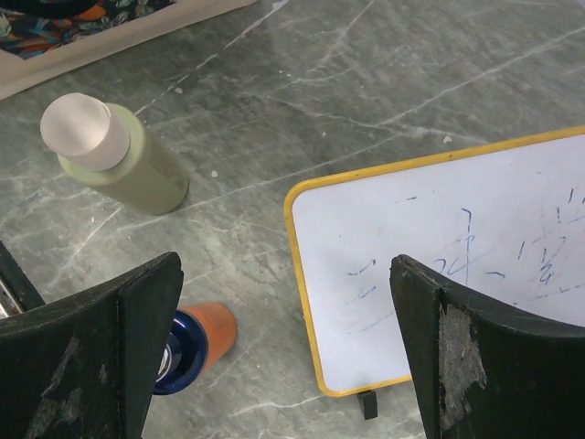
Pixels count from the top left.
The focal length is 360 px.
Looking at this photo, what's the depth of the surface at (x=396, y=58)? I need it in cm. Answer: About 42.9 cm.
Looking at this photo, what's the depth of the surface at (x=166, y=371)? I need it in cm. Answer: About 21.5 cm.
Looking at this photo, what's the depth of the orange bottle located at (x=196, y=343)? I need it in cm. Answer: About 24.0 cm.
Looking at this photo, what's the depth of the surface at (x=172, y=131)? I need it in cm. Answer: About 41.0 cm.
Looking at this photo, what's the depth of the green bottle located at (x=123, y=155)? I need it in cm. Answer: About 27.2 cm.
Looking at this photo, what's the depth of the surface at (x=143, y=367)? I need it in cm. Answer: About 10.9 cm.
